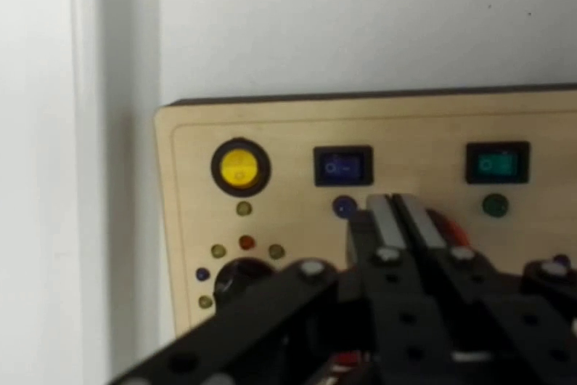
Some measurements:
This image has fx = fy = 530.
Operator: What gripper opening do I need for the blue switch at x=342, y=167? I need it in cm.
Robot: Just about 1.4 centimeters.
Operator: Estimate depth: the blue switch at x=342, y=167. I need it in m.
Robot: I'd estimate 0.190 meters.
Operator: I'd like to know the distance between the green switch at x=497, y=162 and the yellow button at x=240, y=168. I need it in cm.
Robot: Roughly 9.0 centimeters.
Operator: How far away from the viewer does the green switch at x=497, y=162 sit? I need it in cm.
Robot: About 18.3 centimeters.
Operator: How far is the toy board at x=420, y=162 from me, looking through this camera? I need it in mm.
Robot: Somewhere near 187 millimeters.
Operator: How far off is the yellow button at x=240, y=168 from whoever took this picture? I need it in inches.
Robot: The yellow button at x=240, y=168 sits about 7.7 inches away.
